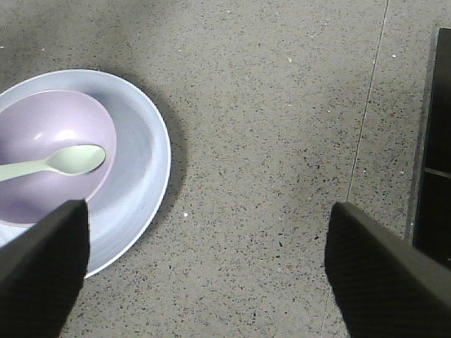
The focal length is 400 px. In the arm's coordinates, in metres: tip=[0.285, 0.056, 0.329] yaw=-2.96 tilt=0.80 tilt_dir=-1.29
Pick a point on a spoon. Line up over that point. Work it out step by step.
Spoon: at (73, 160)
Going straight down, the gripper lands at: (234, 286)
Gap right in the image ≈ -0.161 m
Gap up in the image ≈ 0.117 m
Image right, in the arm's axes = (cos(yaw), sin(yaw)) = (cos(-2.96), sin(-2.96)) = (-0.984, -0.181)
Image up, in the arm's axes = (-sin(yaw), cos(yaw)) = (0.181, -0.984)
Move = gap right · image right + gap up · image up = -0.161 · (-0.984, -0.181) + 0.117 · (0.181, -0.984) = (0.180, -0.086) m
New position = tip + move = (0.285, 0.056) + (0.180, -0.086) = (0.465, -0.030) m
Length of the move = √(0.180² + (-0.086)²) = 0.199 m
Lined up already (within 0.02 m)? 0.199 ≥ 0.02, so no
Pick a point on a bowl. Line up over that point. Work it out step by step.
Bowl: at (47, 121)
Going straight down, the gripper lands at: (234, 286)
Gap right in the image ≈ -0.195 m
Gap up in the image ≈ 0.161 m
Image right, in the arm's axes = (cos(yaw), sin(yaw)) = (cos(-2.96), sin(-2.96)) = (-0.984, -0.181)
Image up, in the arm's axes = (-sin(yaw), cos(yaw)) = (0.181, -0.984)
Move = gap right · image right + gap up · image up = -0.195 · (-0.984, -0.181) + 0.161 · (0.181, -0.984) = (0.221, -0.123) m
New position = tip + move = (0.285, 0.056) + (0.221, -0.123) = (0.506, -0.067) m
Length of the move = √(0.221² + (-0.123)²) = 0.253 m
Lined up already (within 0.02 m)? 0.253 ≥ 0.02, so no
